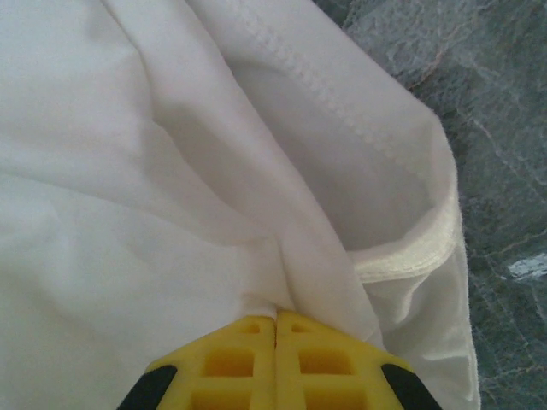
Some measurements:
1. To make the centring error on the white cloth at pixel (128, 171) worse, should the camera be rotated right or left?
right
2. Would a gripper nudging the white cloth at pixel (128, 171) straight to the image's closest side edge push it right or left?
left
